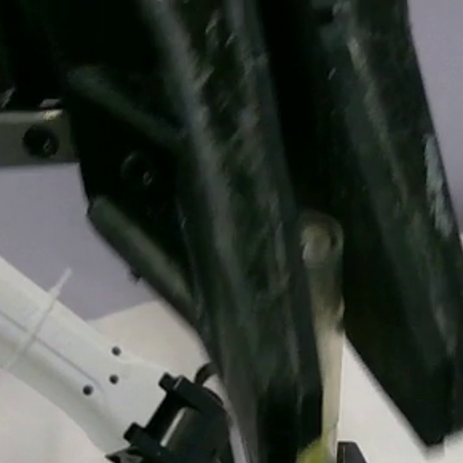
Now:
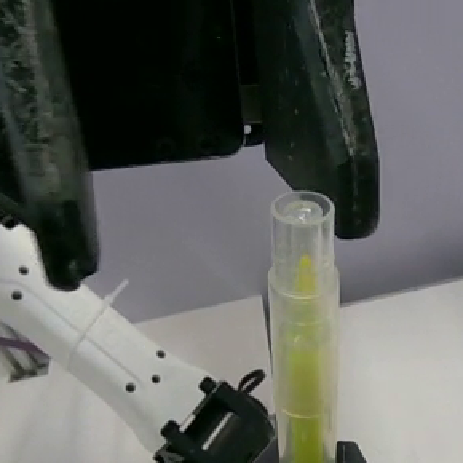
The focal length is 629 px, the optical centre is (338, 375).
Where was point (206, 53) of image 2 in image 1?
moved
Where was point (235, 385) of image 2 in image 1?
[192, 379]
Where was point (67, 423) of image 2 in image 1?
[22, 432]
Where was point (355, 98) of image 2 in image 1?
moved
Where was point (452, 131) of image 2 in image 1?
hidden
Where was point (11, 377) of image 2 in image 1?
out of view
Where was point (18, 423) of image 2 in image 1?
out of view
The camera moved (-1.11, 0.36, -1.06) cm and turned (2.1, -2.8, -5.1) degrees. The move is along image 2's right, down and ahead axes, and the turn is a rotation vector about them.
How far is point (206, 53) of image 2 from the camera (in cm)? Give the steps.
Match in image 1: it moved, so can't triangulate
Estimated depth: about 14.5 cm
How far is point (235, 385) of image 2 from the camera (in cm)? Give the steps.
Match in image 1: (192, 379)
Lens distortion: small
With the camera's turn undone = (192, 379) rotated by (-2.1, 2.8, 5.1) degrees = (223, 390)
Parallax in x = 223 - 235 = -12 px
Pixels from centre = 223 - 338 = -115 px
Depth = (focal length * move right - pixels from centre * move ahead) / parallax = (629 * (-1.11) - (-115) * (-1.06)) / (-12) = (-698.19 - 121.9) / (-12) = -820.09 / (-12) = 68.3 cm
